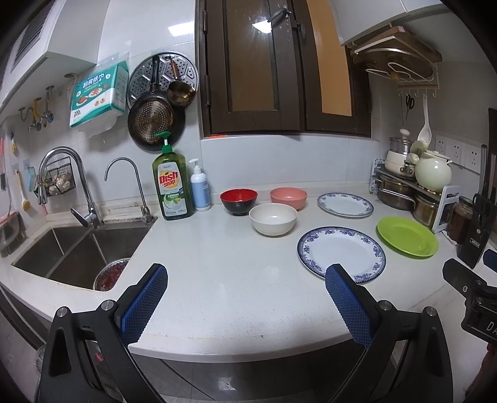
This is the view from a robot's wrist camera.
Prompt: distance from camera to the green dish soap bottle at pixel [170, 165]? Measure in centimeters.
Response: 52 cm

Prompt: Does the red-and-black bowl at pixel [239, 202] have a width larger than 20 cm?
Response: no

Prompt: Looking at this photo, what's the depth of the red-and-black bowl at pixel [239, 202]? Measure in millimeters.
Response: 538 mm

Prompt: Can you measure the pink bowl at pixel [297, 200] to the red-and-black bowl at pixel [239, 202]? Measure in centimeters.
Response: 18 cm

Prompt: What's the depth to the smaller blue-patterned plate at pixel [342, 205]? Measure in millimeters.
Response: 620 mm

